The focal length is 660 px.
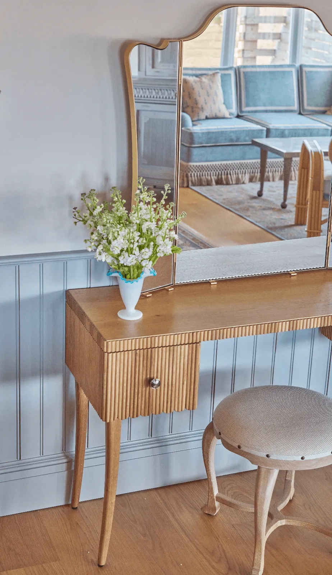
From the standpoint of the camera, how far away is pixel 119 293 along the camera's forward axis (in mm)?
2129

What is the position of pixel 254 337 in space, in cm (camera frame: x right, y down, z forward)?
(33, 19, 247)

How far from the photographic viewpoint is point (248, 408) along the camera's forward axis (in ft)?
6.73

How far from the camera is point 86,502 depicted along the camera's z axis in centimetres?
238

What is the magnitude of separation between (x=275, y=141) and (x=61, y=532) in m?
1.49

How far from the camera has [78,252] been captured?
7.00 feet

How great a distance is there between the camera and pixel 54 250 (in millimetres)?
2119

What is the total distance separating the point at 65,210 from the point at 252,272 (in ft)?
2.24

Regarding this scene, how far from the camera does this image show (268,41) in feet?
6.81

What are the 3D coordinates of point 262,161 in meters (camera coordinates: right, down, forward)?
(0.32, -0.42, 2.16)

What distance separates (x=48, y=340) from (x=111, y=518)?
604 millimetres

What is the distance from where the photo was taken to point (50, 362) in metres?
2.21

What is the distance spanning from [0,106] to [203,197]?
2.25ft

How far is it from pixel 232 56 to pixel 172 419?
1.29 metres

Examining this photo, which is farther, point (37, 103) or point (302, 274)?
point (302, 274)

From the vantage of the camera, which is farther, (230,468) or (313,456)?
(230,468)

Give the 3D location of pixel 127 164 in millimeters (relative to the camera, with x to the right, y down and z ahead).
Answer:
(-122, -388, 2078)

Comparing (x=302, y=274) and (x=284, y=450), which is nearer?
(x=284, y=450)

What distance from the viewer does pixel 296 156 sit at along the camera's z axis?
2217 millimetres

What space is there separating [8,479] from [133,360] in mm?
753

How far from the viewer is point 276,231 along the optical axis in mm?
2258
